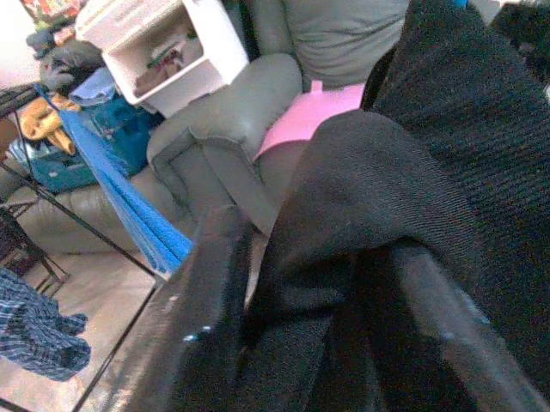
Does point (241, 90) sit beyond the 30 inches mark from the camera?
yes

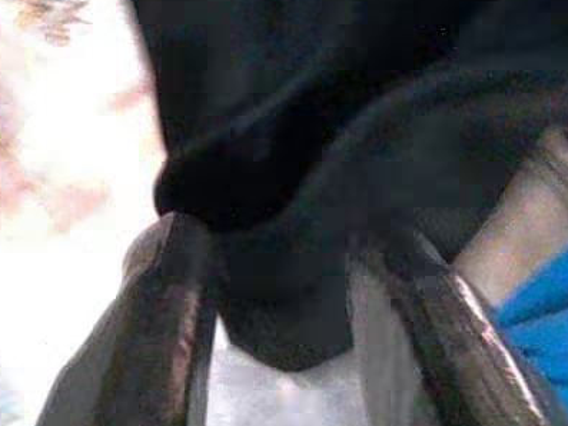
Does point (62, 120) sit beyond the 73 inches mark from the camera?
no

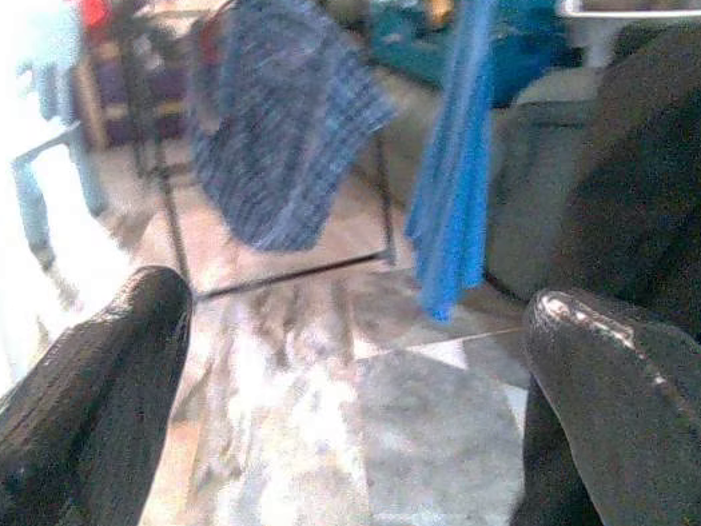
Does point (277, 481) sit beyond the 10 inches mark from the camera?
yes

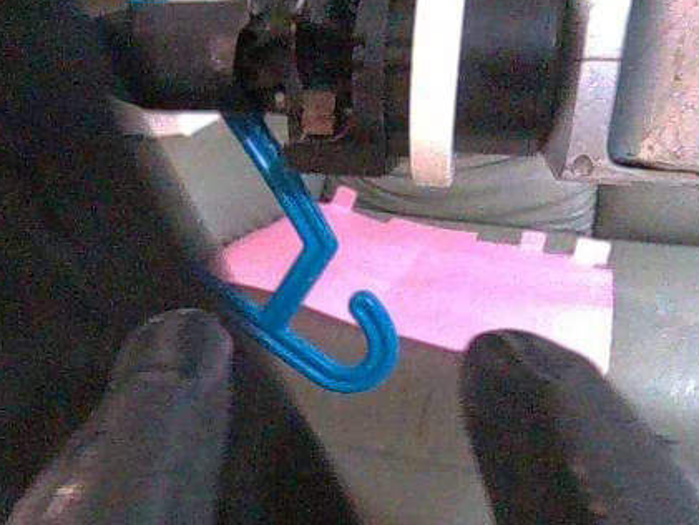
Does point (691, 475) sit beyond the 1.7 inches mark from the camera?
yes

